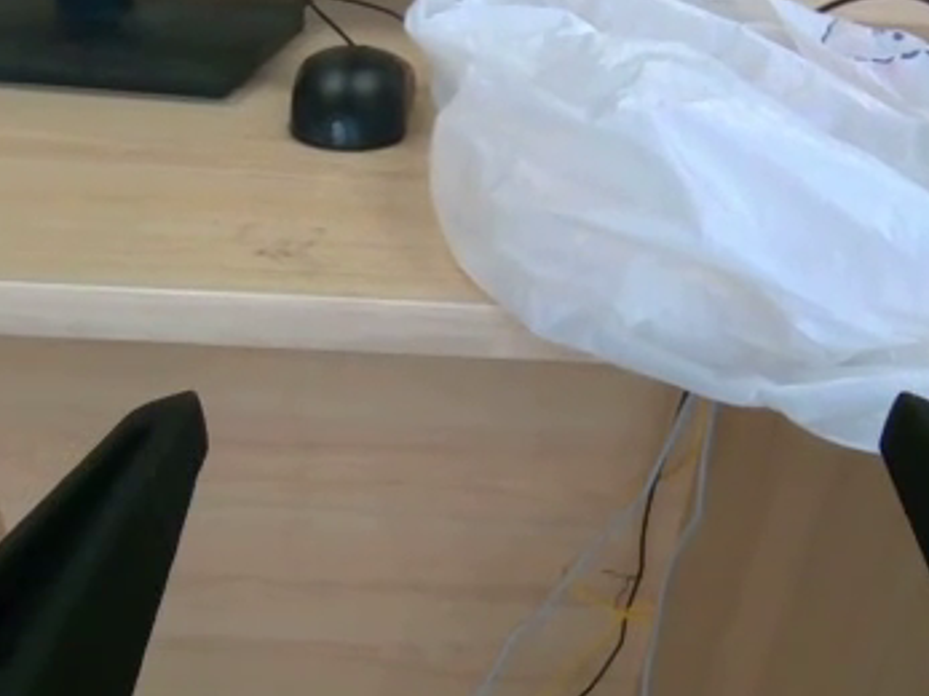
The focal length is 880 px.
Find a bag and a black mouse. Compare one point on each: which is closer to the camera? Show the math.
Bag: at (769, 207), depth ≈ 20.9 cm
Black mouse: at (354, 92), depth ≈ 36.2 cm
Compare the depths: 20.9 < 36.2
Answer: bag
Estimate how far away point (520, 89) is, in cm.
24.3
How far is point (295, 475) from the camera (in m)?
0.880
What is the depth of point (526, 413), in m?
0.840
